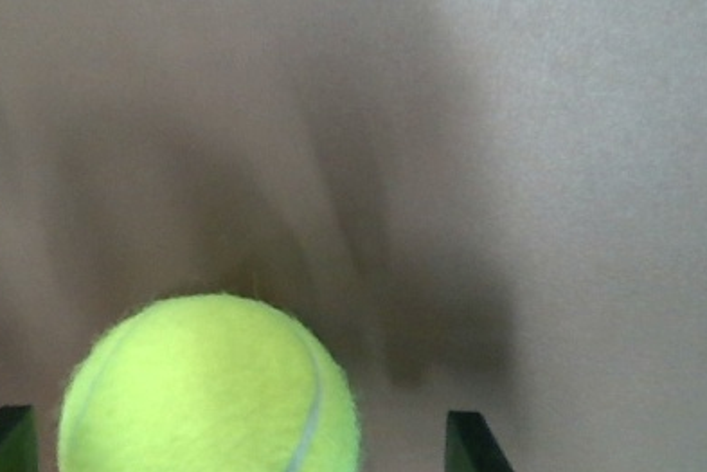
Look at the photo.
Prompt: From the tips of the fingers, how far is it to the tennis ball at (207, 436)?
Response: 0.034 m.

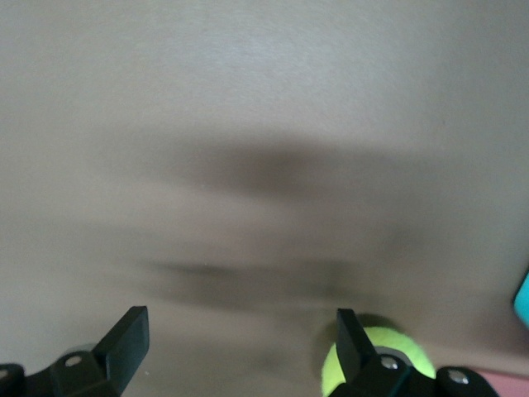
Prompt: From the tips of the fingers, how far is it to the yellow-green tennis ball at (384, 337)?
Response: 0.101 m.

